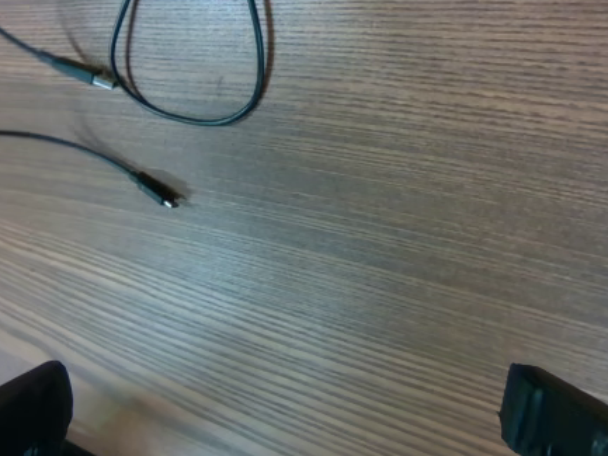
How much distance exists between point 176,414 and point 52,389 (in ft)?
1.009

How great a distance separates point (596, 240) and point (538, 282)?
0.101 feet

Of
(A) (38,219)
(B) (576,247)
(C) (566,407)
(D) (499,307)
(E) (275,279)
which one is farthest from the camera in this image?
(A) (38,219)

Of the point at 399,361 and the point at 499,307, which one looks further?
the point at 399,361

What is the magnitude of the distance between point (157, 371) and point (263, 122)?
0.731ft

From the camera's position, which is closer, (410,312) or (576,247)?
(576,247)

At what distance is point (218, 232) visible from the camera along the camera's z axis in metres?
0.286

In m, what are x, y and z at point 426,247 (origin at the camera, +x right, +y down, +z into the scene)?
(0.062, 0.010, 0.233)

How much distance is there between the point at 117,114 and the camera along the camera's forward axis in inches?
11.45

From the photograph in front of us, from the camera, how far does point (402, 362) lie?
10.26 inches

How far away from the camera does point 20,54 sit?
1.018 feet

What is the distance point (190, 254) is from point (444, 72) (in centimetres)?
19.2

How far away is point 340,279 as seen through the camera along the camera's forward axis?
0.260 metres

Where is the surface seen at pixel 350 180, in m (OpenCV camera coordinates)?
(0.024, -0.025, 0.238)

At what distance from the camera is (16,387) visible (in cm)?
7.7

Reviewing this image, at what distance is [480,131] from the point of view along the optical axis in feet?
0.671

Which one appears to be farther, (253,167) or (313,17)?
(253,167)

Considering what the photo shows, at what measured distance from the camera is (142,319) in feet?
1.132

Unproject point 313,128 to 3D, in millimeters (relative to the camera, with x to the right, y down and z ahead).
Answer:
(5, -52, 237)

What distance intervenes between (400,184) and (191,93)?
131 millimetres

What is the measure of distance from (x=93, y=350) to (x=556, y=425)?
38.6 centimetres

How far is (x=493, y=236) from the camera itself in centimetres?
21.7

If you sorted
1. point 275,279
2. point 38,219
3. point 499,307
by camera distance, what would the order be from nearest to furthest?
1. point 499,307
2. point 275,279
3. point 38,219
